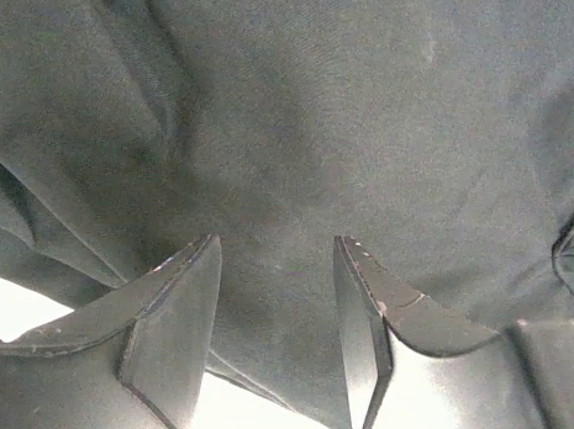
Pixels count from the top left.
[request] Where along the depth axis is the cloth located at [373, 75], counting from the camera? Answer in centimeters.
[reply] 17.7 cm
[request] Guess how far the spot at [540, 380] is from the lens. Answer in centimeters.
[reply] 3.6 cm
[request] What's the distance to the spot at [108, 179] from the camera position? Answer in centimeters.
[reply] 16.7 cm
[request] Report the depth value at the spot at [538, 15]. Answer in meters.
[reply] 0.189 m
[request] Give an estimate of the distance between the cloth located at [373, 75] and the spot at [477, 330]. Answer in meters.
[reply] 0.123 m
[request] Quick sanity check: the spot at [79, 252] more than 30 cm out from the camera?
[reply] No
